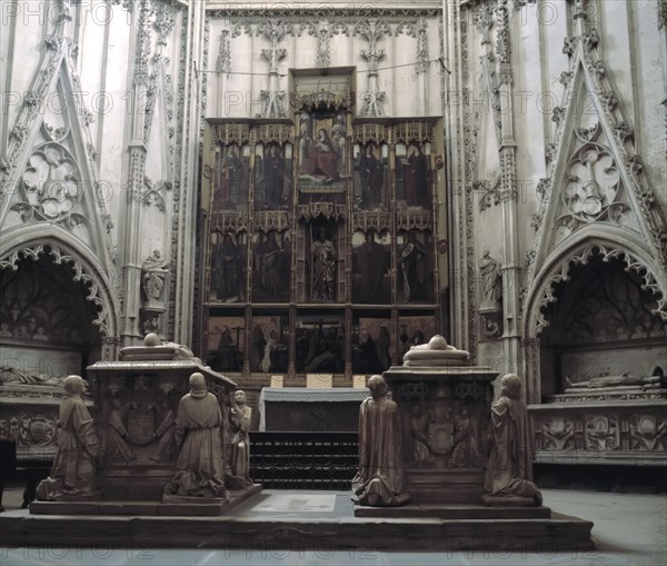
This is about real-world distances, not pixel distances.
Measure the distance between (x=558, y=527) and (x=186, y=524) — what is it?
3.31 metres

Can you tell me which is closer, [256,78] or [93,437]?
[93,437]

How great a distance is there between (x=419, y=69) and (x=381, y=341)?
6955 millimetres

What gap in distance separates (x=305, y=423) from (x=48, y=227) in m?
6.11

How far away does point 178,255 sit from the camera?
56.2ft

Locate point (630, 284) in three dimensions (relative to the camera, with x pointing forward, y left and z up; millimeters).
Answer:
(14445, -5641, -21)

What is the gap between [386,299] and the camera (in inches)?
658

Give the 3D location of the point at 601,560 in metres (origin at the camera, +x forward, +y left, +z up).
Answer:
(6.07, -2.14, -2.21)

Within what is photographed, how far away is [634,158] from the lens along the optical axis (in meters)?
13.6

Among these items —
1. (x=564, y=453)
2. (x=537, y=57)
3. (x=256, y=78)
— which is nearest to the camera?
(x=564, y=453)

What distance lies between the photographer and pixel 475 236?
16.8m

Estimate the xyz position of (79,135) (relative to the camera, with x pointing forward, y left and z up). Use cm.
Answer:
(1515, 505, 294)

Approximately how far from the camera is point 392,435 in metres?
7.65

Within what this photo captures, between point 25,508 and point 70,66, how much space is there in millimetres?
9477

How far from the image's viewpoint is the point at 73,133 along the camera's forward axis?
15141mm

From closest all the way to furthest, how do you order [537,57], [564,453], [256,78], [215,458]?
[215,458], [564,453], [537,57], [256,78]

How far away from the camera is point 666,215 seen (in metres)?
13.1

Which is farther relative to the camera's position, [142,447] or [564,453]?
[564,453]

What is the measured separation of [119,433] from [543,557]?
434 cm

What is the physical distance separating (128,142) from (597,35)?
9759 millimetres

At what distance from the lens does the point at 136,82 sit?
54.2 ft

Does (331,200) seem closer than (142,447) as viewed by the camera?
No

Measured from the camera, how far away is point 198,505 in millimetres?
7191
